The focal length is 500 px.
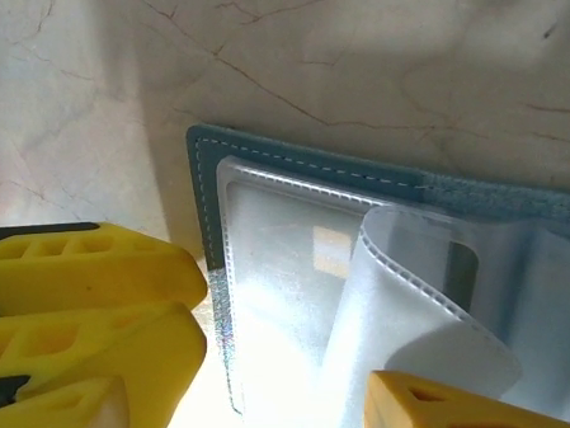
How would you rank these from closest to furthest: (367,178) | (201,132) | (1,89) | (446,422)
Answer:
(446,422) → (367,178) → (201,132) → (1,89)

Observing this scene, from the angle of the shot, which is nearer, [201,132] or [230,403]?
[201,132]

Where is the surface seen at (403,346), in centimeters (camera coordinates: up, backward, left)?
(-2.4, -9.2, -2.1)

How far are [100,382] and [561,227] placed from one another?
0.079m

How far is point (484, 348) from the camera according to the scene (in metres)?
0.088

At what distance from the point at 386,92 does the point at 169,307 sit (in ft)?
0.204

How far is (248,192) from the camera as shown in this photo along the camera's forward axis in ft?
0.365

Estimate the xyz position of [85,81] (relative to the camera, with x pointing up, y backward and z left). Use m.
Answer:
(0.038, -0.140, 0.058)

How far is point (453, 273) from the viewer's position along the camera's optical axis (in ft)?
0.294

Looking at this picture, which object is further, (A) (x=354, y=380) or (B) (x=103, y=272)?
(B) (x=103, y=272)

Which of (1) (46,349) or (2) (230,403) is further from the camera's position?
(2) (230,403)

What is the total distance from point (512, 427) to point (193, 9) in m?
0.097

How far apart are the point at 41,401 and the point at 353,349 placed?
58mm

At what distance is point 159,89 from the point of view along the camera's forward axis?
125 mm

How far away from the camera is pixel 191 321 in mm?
108

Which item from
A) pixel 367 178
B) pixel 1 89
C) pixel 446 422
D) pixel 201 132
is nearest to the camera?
pixel 446 422

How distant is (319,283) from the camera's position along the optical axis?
11.1 cm

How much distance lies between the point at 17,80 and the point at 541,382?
170mm

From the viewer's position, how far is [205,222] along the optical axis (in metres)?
0.132

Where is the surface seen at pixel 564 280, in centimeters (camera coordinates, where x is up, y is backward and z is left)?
(-1.0, -8.2, -4.3)

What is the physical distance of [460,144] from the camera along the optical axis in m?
0.089

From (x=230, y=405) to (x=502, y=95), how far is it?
5.41 inches

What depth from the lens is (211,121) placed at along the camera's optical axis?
11.9 cm
